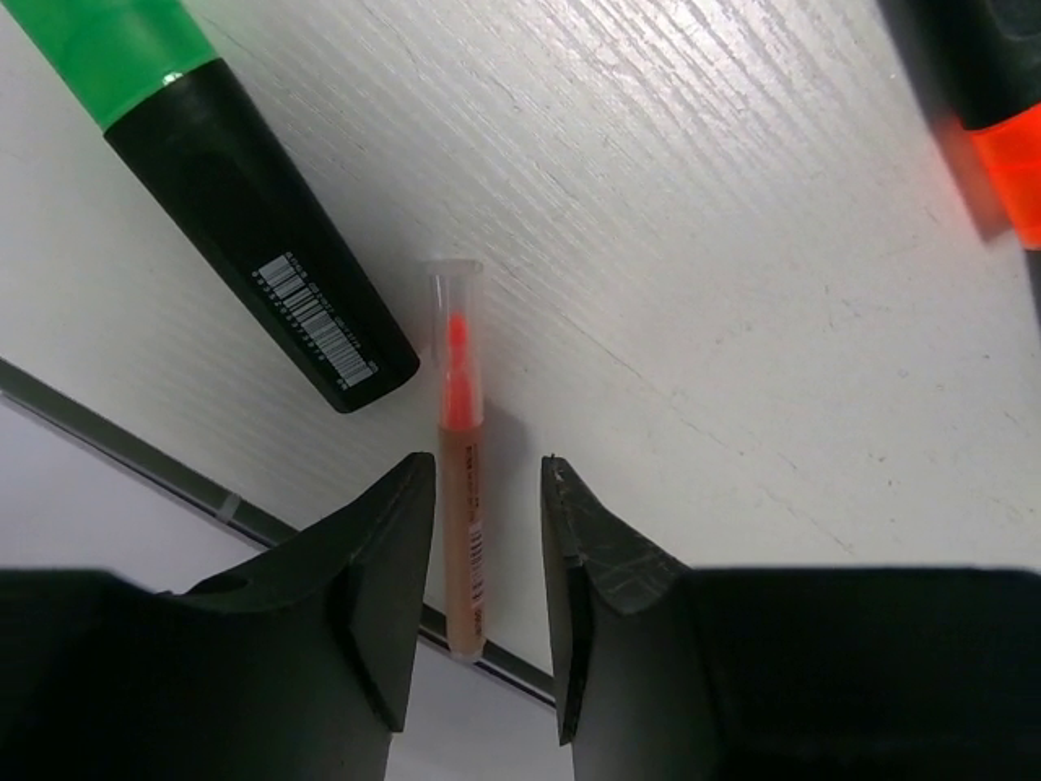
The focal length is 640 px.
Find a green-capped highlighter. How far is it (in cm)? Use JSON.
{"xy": [244, 212], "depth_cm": 12.4}
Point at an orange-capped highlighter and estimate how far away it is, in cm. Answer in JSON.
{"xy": [1001, 148], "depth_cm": 12.8}
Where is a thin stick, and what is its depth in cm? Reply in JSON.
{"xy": [462, 488], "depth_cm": 16.3}
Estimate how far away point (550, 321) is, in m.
0.152
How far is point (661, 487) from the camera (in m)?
0.175
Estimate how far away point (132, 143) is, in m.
0.117
